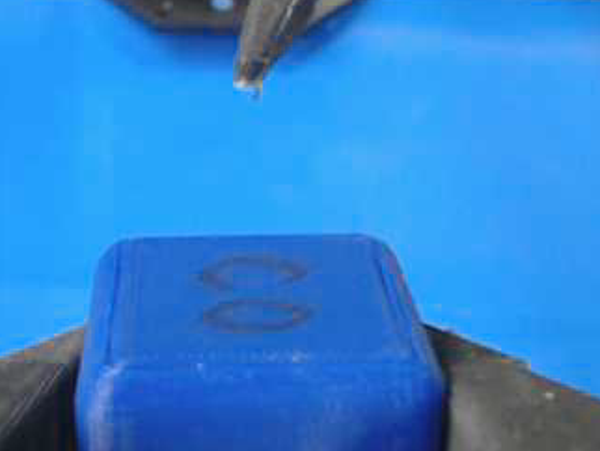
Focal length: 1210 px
(1) Give me the depth of point (200, 403). Report lengths in centimetres. Round it.
Solution: Around 11 cm
(2) what is distance of point (189, 144) to the camera
Report lengths in centimetres. Round it.
Solution: Around 64 cm
(3) Depth of point (584, 233) from the viewer? Report lengths in centimetres. Round it.
Solution: Around 63 cm
(4) quick check: point (56, 222) or point (539, 71) closer to cam?
Solution: Point (56, 222)
(5) What's the depth to point (218, 163)? Report lengths in centimetres. Round it.
Solution: Around 63 cm
(6) How much distance separates the camera from point (269, 103)? Report lengths in centimetres. Round it.
Solution: Around 66 cm
(7) Calculate the distance from point (218, 163) to point (539, 71). Report lengths in centimetres. Round it.
Solution: Around 20 cm
